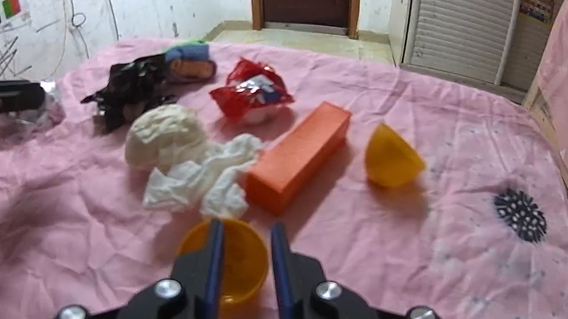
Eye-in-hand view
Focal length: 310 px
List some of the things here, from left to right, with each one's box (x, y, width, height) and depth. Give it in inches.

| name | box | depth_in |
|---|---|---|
| black plastic bag | [81, 54, 97, 78] | 9.6 |
| white crumpled tissue | [125, 105, 137, 113] | 6.5 |
| cream cloth ball | [125, 104, 84, 68] | 7.2 |
| yellow cup | [179, 219, 90, 94] | 5.2 |
| red plastic bag | [210, 58, 84, 65] | 8.9 |
| orange rectangular block | [245, 102, 106, 114] | 6.7 |
| yellow cup | [365, 124, 60, 64] | 6.7 |

